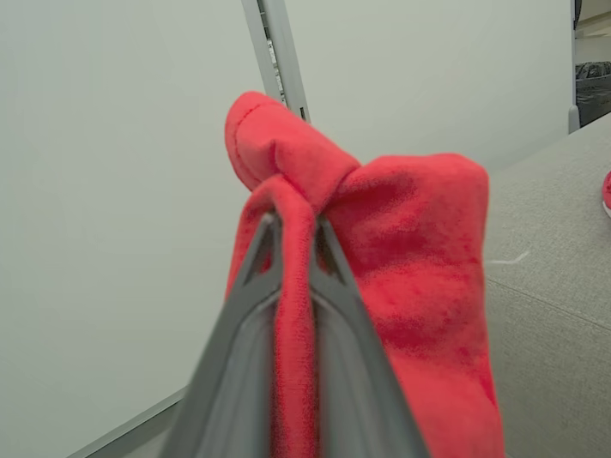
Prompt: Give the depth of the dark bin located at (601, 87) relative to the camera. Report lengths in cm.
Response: around 129.8 centimetres

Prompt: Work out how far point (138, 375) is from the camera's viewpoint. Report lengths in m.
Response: around 0.735 metres

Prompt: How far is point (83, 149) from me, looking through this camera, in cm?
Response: around 60.1 centimetres

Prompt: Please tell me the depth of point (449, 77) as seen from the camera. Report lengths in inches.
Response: around 38.2 inches

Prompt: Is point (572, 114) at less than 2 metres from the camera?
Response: yes

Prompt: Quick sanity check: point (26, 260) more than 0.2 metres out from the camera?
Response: yes

